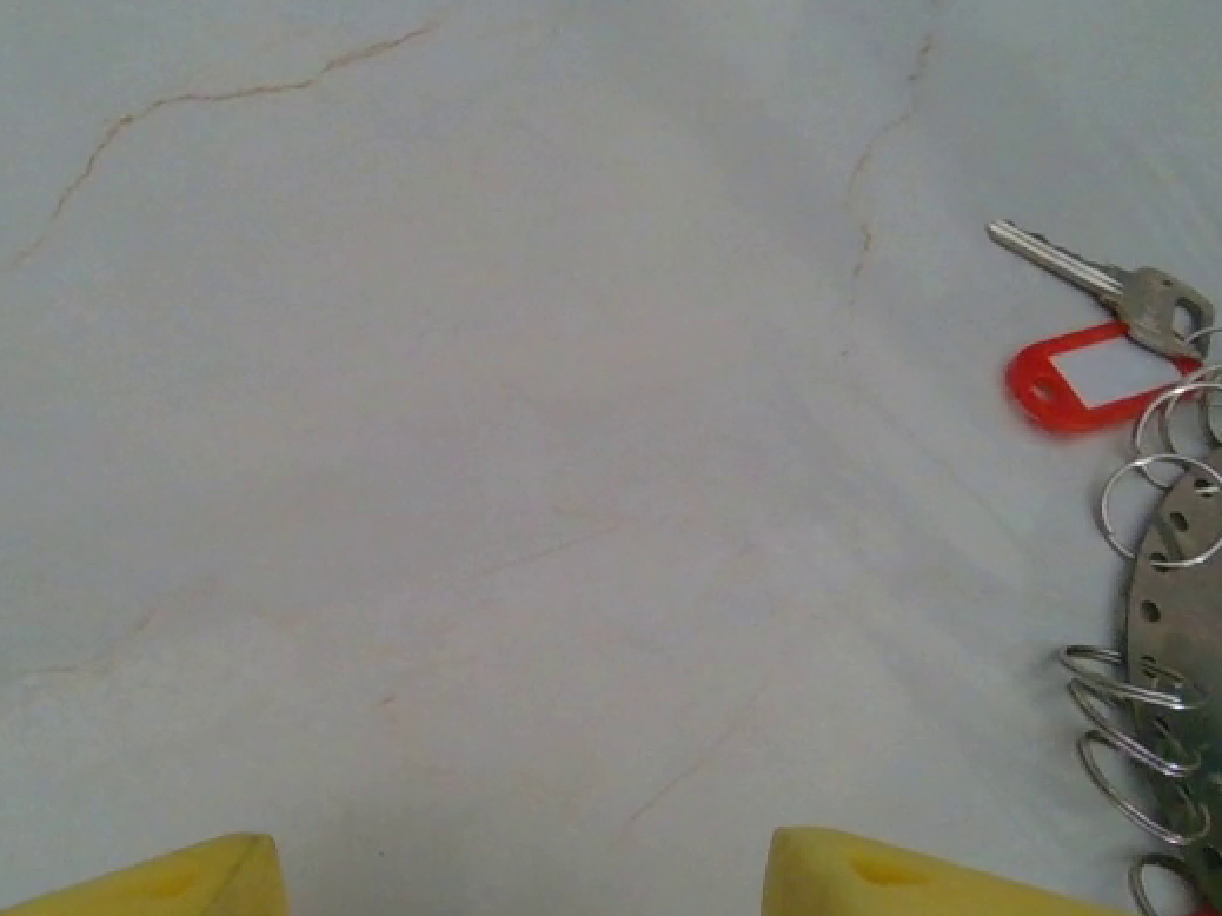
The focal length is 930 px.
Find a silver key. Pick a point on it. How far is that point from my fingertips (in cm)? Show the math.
Where the fingertips would meet: at (522, 875), depth ~ 9.4 cm
Silver key: at (1157, 307), depth ~ 20.6 cm
Ahead = object depth - fingertip depth = 20.6 - 9.4 = 11.2 cm
Right of the fingertips ~ 14.5 cm
Down from the fingertips ~ -8.5 cm
Total distance = sqrt(ahead**2 + right**2 + down**2) = sqrt(11.2**2 + 14.5**2 + (-8.5)**2) = 20.2 cm
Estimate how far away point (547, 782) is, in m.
0.154
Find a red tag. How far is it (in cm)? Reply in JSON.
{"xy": [1053, 377], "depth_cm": 19.4}
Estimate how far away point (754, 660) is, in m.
0.166
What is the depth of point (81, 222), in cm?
17.7
